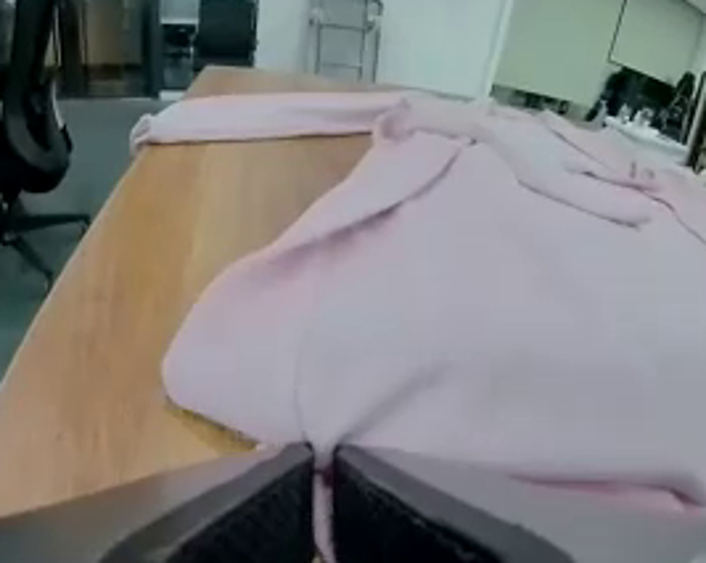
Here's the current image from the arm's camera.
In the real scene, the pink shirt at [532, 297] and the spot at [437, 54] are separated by 399 cm, point to point.
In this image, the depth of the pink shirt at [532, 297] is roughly 21 cm.
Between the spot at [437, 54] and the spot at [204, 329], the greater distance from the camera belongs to the spot at [437, 54].
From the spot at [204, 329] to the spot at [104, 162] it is 252 cm.
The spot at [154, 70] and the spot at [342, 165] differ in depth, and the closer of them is the spot at [342, 165].
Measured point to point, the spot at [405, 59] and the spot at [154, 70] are 237 cm apart.
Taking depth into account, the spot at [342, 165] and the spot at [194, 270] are 19 cm apart.
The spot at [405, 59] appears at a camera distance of 342 cm.
